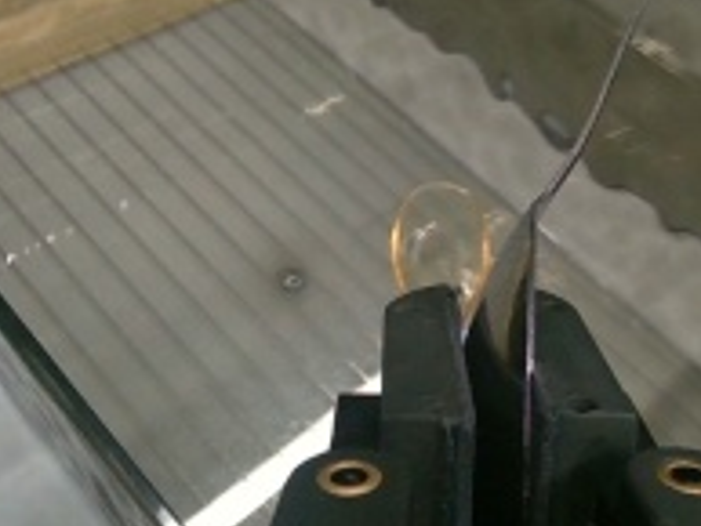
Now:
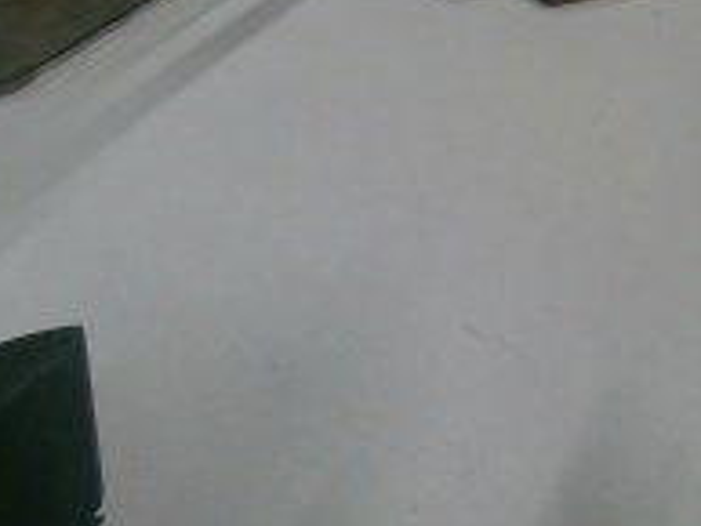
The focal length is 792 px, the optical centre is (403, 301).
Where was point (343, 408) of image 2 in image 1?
out of view
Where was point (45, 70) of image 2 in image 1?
out of view
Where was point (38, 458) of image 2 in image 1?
on the gripper
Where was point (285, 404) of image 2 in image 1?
out of view
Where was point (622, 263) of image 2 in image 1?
out of view
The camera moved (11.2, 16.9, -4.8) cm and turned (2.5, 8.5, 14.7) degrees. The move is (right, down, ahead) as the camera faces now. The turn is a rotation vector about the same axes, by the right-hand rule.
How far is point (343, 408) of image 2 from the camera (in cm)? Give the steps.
In image 1: out of view, so can't triangulate
Depth by eye: about 15.3 cm
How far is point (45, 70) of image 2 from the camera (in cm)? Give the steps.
In image 1: out of view, so can't triangulate
Depth by eye: about 20.4 cm
